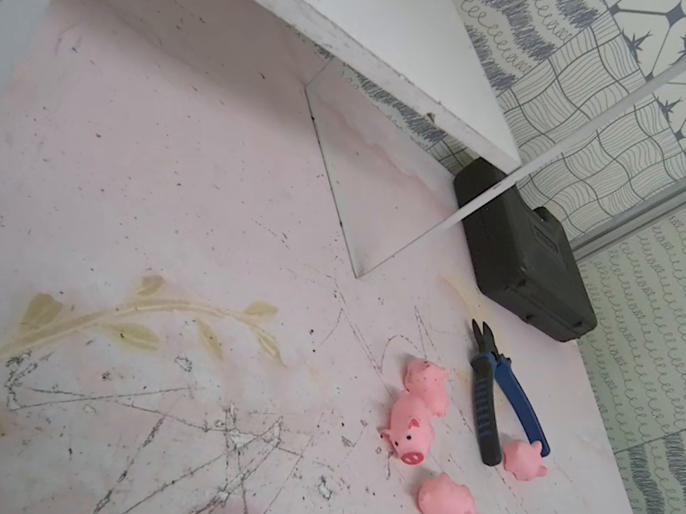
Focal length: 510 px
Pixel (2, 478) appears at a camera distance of 206mm.
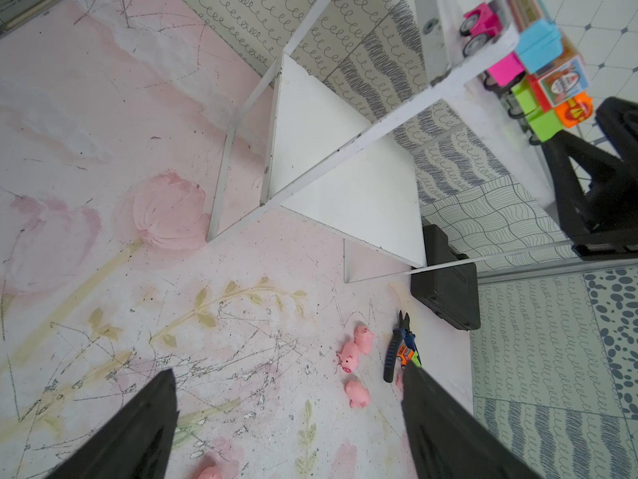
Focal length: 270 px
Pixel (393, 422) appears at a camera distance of 544mm.
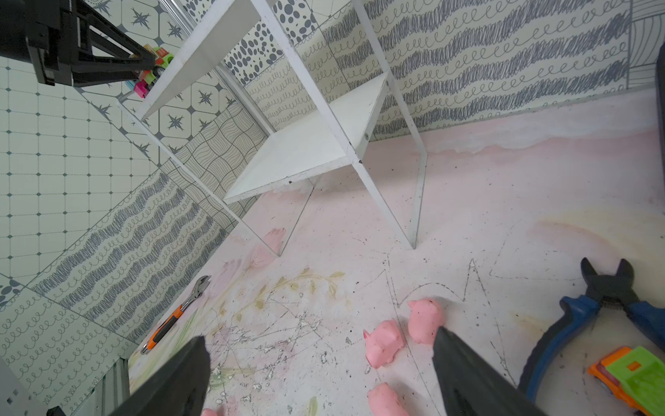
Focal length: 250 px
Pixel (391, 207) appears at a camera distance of 436mm.
